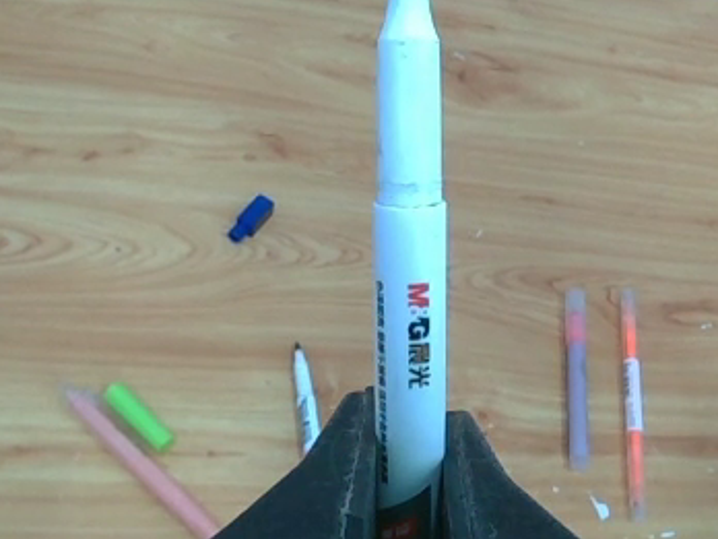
What's the straight distance from the surface at x=653, y=335 over to the surface at x=529, y=356?
Best guess: 0.092 meters.
Judging from the image, how far is the surface at x=331, y=13 from the surface at x=500, y=112?
Close to 0.147 meters.
Tell me if the surface at x=529, y=356 is nearer to the camera than 0.2 meters. (yes/no)
no
